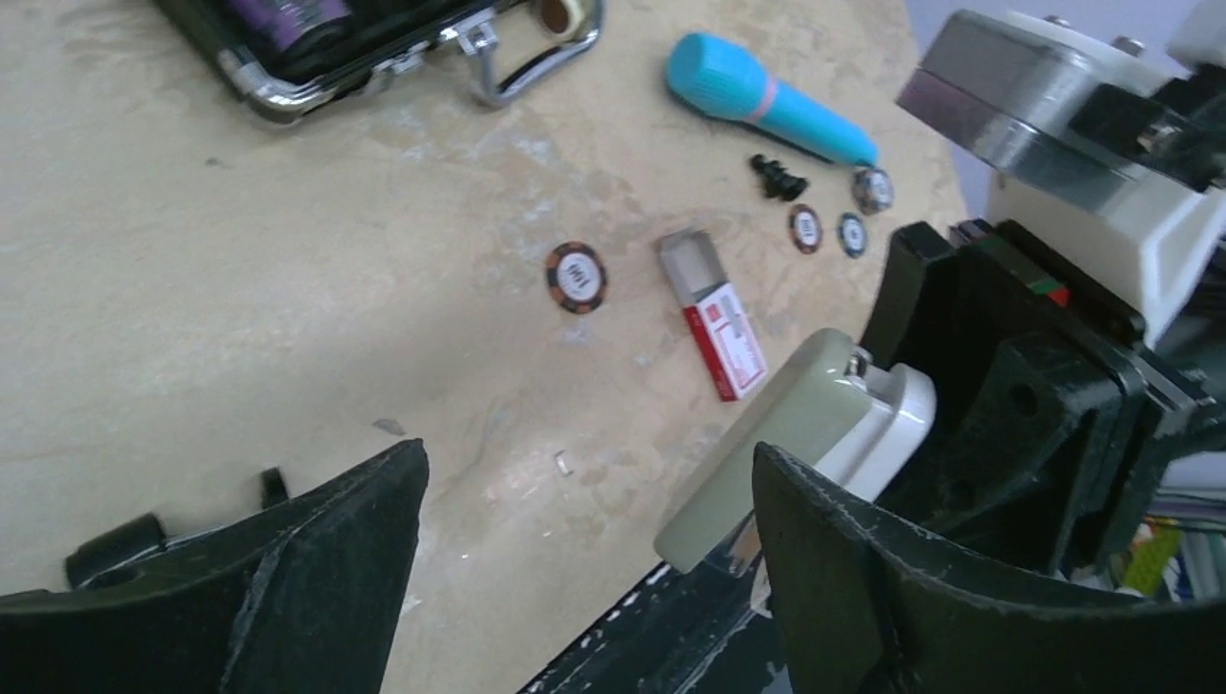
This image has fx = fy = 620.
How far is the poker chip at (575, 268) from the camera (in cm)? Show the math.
Physical span ≈ 4.0 cm
Endpoints: (575, 242), (575, 313)
Span in the image = 313 - 242 = 71 px
Depth = focal length × physical span / span in the image = 620 × 4.0 / 71 = 34.9 cm
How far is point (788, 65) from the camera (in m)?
0.503
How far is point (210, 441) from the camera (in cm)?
23.0
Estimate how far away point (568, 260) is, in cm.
34.0
